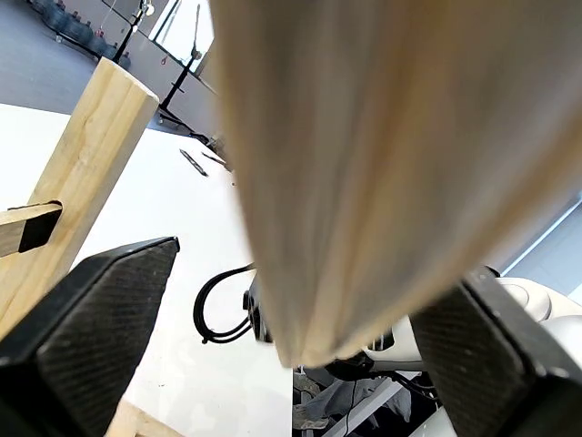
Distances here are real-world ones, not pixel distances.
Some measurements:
I want to know how far pixel (206, 390) is from pixel (460, 382).

Somewhere around 327 mm.

Give me the range from the camera to pixel (452, 298).

Estimated at 66 mm.

Pixel (131, 337) vs pixel (99, 104), which is nearer the lens?

Pixel (131, 337), it seems.

Compute the norm of the vector from pixel (452, 298) to pixel (163, 402).

Close to 310 mm.

Work out how far pixel (146, 266) is from the camera's viewpoint.

Pixel (146, 266) sits about 80 mm away.

Which object has the greater depth, pixel (460, 382) or pixel (163, 402)?

My answer is pixel (163, 402).

Give me the direct distance from pixel (99, 104) to pixel (131, 337).

approx 170 mm

Tell me how far into the scene pixel (206, 390) sits, measured from the camera.

321 mm.

